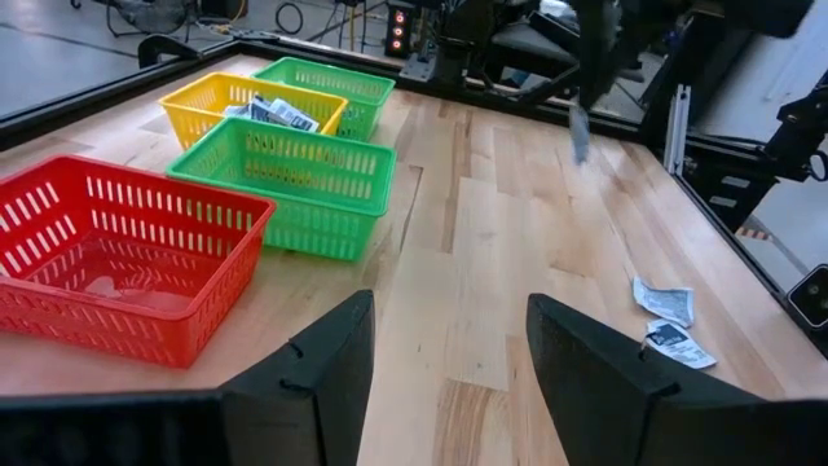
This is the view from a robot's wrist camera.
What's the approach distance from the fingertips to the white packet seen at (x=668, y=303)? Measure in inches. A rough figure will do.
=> 9 inches
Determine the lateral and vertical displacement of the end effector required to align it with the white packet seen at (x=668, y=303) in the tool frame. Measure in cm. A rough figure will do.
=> Right: 22 centimetres, down: 13 centimetres
